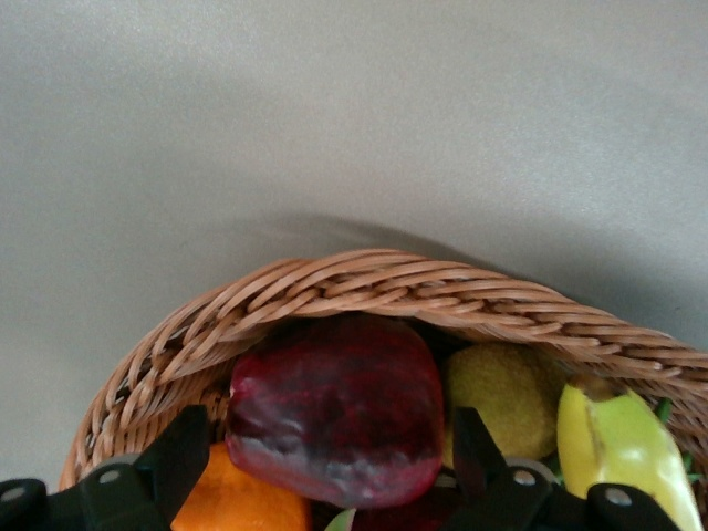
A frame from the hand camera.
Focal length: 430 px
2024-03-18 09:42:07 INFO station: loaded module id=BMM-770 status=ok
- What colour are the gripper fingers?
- Black
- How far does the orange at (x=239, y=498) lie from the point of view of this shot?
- 156 mm
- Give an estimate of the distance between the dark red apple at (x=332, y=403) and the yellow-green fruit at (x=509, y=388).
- 66 mm
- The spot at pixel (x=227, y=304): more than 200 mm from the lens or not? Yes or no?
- no
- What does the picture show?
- A wicker basket holding several fruits sits on a plain grey surface, with black gripper fingers at the bottom edge.
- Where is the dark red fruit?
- The dark red fruit is in the wicker basket.
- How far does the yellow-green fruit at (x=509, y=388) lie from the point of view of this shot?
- 154 mm
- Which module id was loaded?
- BMM-770
